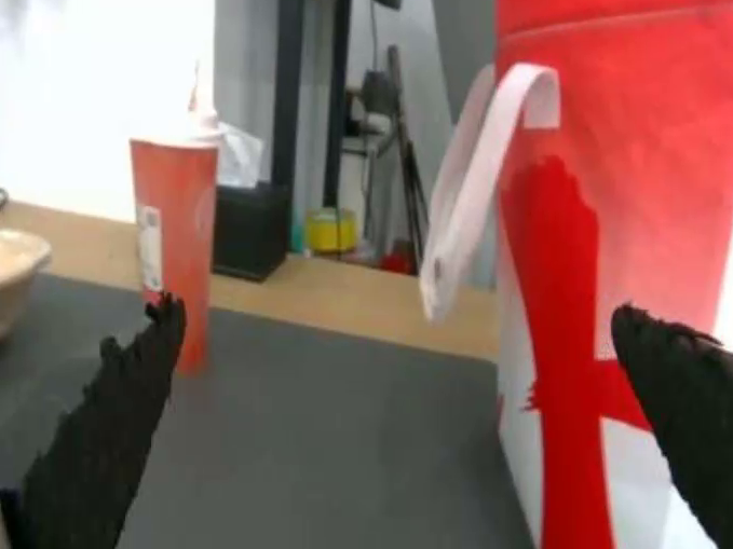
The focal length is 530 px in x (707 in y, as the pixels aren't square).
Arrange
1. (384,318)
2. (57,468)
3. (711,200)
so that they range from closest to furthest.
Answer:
(57,468) < (711,200) < (384,318)

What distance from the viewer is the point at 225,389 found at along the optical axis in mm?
495

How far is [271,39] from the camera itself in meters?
1.092

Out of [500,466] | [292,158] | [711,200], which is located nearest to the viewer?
[711,200]

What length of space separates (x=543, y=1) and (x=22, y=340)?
21.03 inches

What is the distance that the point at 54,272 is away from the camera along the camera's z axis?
69.3 cm

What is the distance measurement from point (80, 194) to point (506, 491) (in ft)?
2.827

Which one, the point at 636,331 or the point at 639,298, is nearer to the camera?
the point at 636,331

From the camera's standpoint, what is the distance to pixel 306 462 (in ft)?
1.378

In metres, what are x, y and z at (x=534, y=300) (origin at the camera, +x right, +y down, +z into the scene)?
(0.091, 0.011, 0.283)

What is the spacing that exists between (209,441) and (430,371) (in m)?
0.255

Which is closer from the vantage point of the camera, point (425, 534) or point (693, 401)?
point (693, 401)

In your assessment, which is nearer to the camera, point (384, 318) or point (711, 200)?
point (711, 200)

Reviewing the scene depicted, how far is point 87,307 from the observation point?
0.610 meters

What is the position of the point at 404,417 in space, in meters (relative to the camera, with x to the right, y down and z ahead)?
(0.036, 0.103, 0.494)

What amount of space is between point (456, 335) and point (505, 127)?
17.23 inches

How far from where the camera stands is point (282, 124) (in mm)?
1014

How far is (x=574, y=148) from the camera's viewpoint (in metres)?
0.246

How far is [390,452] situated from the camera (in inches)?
17.52

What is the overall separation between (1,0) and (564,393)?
105.7cm

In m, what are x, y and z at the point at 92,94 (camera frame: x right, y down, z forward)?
(-0.476, -0.234, 0.918)

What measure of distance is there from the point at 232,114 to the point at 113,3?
0.229 meters

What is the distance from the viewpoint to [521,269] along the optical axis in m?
0.298
